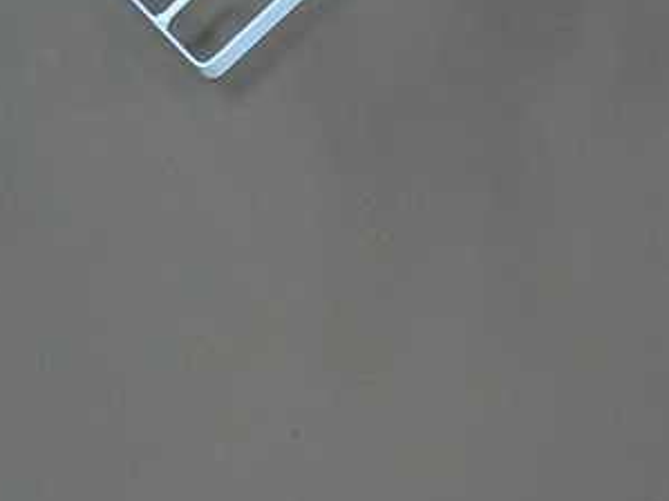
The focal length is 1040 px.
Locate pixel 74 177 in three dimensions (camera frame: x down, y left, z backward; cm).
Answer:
(-2.6, 9.5, -40.3)

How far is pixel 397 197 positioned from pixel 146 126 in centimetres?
9.7

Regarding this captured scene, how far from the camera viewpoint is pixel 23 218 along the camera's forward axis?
1.322 ft

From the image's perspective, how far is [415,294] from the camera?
0.378 meters

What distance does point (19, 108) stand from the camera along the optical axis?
41.0cm

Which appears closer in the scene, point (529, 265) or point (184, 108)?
point (529, 265)

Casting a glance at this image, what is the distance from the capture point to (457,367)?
372mm

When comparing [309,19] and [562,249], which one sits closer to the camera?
[562,249]

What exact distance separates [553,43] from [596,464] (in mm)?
156

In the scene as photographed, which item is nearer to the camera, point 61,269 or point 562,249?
point 562,249

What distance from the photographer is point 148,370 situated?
388 mm

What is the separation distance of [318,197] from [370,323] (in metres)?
0.050

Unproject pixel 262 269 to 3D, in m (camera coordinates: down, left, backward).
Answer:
(0.007, 0.026, -0.387)

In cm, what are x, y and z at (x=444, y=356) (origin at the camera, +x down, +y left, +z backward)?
(3.8, -3.9, -37.3)

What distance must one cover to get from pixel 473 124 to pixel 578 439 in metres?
0.122

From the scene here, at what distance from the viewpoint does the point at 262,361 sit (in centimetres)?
38.2

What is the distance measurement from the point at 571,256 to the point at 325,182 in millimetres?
95

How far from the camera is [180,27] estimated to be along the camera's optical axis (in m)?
0.405

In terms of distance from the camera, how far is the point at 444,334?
0.374 m

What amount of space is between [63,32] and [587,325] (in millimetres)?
224

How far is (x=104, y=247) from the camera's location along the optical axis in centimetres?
39.7
